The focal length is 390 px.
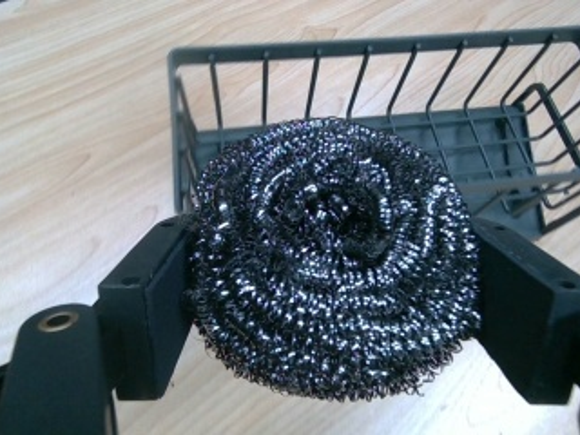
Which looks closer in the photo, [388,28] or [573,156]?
[573,156]

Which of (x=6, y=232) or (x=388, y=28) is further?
(x=388, y=28)

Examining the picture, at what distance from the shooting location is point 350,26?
352mm

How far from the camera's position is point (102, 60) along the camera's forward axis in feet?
1.029

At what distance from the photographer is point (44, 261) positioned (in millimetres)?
245

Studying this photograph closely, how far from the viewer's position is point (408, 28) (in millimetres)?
357

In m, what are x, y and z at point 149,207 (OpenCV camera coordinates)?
(-0.095, -0.007, 0.266)

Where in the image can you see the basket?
(412,109)

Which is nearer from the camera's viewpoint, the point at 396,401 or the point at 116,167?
the point at 396,401

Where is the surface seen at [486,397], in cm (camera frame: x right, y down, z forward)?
(11.9, 10.9, 23.7)

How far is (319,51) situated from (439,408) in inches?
8.39

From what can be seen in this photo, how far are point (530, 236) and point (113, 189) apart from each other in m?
0.286

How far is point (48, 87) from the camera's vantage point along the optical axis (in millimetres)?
299

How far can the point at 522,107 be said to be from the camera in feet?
0.897

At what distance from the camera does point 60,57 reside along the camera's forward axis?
1.021 ft

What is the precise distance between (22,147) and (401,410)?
12.04 inches

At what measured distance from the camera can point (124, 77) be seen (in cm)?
30.9

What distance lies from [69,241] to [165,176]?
0.245 feet
